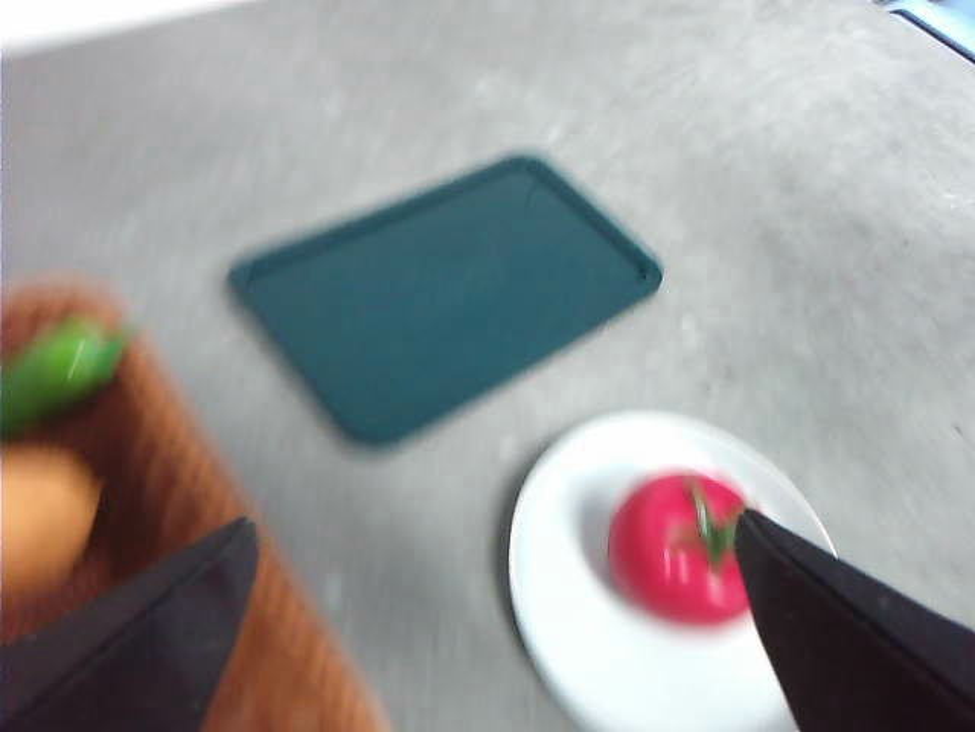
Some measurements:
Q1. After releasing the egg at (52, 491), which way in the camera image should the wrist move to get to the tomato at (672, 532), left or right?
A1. Right.

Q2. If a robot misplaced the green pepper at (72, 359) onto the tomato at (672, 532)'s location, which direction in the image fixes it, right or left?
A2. Left.

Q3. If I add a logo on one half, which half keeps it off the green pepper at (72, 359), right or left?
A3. Right.

